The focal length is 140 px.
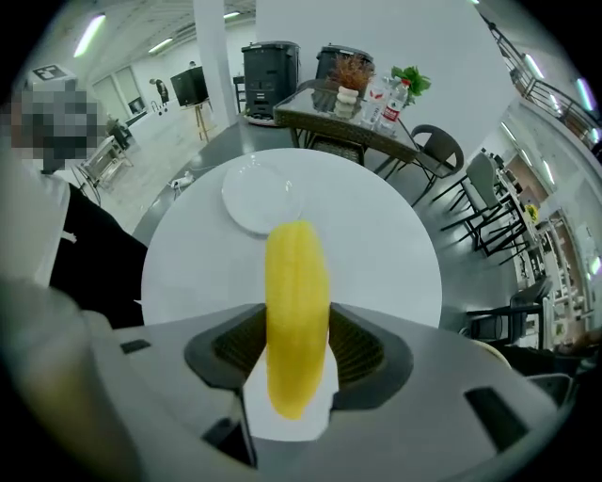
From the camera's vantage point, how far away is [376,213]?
0.246 meters

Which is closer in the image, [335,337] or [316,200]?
[335,337]

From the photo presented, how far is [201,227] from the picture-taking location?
7.85 inches

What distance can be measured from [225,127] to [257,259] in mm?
2256

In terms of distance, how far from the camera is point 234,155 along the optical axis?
1.277 m

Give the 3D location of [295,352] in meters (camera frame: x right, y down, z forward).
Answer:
(-0.002, 0.089, 0.090)

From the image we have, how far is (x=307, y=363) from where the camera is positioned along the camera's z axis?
0.089 metres

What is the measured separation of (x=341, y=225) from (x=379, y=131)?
20.48 inches

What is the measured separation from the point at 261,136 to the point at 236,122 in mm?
640

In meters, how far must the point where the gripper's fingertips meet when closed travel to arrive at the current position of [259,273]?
0.088

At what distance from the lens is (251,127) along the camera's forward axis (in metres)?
1.565

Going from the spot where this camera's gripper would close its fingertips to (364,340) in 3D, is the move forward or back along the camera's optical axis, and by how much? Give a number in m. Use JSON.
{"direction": "back", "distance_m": 0.044}

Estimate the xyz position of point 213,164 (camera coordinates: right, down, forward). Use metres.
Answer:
(-0.855, -0.714, 1.200)

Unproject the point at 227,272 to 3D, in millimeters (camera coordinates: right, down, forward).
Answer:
(-97, 50, 177)

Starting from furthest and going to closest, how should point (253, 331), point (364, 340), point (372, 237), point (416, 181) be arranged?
point (416, 181) → point (372, 237) → point (253, 331) → point (364, 340)

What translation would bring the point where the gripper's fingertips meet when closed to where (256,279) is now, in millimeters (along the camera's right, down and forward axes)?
(-49, 4, 72)

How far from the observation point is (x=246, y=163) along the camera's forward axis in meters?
0.253

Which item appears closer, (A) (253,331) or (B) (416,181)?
(A) (253,331)

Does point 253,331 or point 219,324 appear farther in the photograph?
point 253,331

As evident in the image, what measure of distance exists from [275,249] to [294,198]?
144mm

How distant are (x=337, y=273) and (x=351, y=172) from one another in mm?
218

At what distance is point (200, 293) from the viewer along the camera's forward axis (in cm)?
16.1

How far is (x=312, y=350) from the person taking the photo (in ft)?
0.302

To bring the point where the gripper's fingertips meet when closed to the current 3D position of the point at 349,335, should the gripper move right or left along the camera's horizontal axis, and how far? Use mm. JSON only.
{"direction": "right", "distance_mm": 39}

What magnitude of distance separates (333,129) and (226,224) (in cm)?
51.2

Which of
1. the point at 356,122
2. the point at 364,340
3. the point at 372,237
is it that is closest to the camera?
the point at 364,340

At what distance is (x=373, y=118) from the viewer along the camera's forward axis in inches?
16.90
